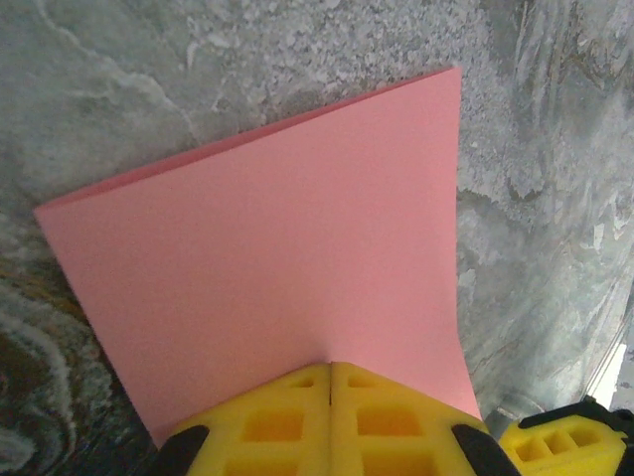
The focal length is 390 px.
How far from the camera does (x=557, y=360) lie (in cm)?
27.4

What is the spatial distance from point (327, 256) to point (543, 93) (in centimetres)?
12.0

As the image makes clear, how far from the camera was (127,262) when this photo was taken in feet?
0.181

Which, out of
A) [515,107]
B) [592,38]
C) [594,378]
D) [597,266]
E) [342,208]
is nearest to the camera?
[342,208]

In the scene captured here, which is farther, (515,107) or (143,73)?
(515,107)

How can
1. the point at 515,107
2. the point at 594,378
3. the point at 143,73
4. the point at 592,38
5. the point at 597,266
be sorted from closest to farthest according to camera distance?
the point at 143,73
the point at 515,107
the point at 592,38
the point at 597,266
the point at 594,378

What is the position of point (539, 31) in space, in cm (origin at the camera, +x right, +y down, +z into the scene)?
(7.6, -7.1, 13.1)

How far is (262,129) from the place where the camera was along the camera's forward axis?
6.6 cm

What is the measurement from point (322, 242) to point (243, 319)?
0.87 inches

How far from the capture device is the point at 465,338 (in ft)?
0.486

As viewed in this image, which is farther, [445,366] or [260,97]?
[445,366]

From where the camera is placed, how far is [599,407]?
0.570 ft

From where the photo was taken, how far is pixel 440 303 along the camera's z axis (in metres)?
0.126

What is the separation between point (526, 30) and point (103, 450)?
0.513 ft

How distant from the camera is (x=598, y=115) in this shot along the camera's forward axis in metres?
0.203

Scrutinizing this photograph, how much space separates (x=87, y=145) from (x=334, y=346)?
2.56 inches

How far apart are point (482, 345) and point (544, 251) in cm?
6.5

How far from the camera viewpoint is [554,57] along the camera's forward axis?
0.145m

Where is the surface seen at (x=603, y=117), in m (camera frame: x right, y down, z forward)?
(0.158, -0.066, 0.210)

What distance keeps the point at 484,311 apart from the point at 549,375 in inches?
6.14

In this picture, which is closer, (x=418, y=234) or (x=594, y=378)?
(x=418, y=234)

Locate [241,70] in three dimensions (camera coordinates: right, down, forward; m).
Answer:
(-0.012, -0.027, 0.062)

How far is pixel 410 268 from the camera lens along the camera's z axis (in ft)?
0.354
